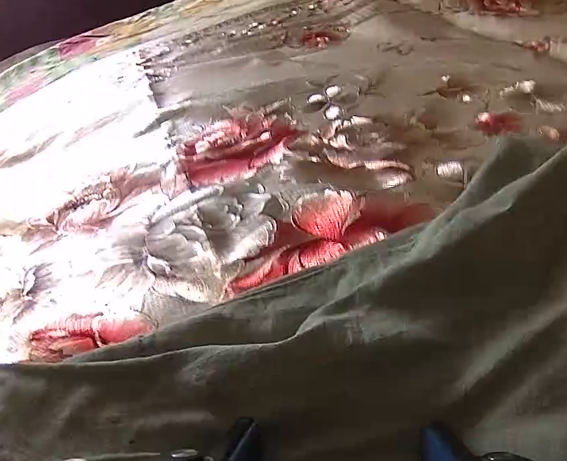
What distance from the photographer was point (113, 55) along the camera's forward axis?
2.321 ft

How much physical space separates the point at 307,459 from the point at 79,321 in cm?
13.8

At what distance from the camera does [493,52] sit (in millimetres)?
431

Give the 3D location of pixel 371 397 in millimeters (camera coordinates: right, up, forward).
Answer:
(26, -50, 144)

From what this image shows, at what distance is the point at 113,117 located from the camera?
0.46 meters

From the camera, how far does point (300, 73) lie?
1.480 ft

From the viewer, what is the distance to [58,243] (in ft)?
0.97

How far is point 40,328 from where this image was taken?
225mm

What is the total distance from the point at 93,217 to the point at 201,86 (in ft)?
0.68

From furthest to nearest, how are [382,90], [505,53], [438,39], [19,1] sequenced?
[19,1]
[438,39]
[505,53]
[382,90]

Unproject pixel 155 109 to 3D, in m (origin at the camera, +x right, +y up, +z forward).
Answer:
(-0.117, 0.112, 0.441)

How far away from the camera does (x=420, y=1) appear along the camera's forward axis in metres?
0.62

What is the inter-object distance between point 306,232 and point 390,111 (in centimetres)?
14.3

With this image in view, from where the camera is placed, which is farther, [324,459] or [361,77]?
[361,77]

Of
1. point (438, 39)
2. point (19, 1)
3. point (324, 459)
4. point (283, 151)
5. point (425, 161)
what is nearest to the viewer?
point (324, 459)

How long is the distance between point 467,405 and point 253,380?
6.6 cm

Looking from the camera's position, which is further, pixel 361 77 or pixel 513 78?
pixel 361 77

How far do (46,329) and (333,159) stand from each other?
0.18m

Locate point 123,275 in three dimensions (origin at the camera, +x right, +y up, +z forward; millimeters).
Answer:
(-82, -21, 247)

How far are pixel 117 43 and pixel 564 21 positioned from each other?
2.256 feet

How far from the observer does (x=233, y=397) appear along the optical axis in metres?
0.15

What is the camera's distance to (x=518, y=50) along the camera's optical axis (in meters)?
0.43

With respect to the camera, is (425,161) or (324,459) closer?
(324,459)
